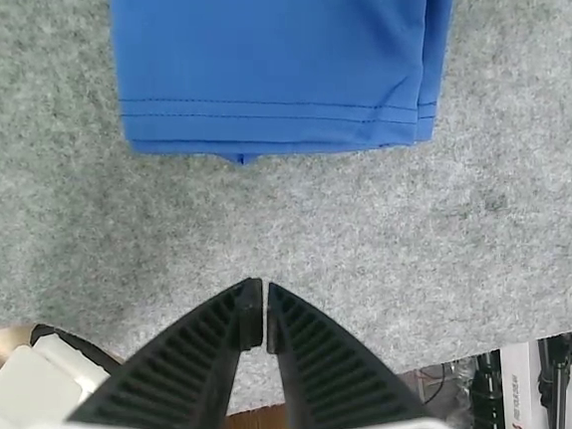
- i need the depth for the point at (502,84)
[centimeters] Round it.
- 24 cm.
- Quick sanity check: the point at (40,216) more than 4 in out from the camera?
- Yes
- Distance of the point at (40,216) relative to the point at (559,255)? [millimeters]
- Roughly 300 mm in a straight line.
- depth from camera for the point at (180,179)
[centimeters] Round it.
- Somewhere near 24 cm.
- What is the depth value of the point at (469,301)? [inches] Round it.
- 11 in, roughly.
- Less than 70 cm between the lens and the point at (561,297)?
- Yes
